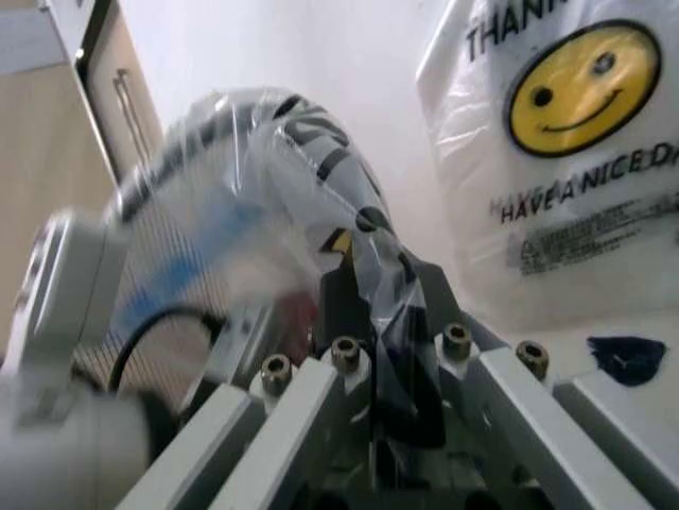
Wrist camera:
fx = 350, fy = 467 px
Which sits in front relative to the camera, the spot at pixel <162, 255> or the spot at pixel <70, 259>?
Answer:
the spot at pixel <70, 259>
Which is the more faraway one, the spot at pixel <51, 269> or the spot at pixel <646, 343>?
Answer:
the spot at pixel <646, 343>
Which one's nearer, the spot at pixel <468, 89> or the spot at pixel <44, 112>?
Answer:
the spot at pixel <468, 89>
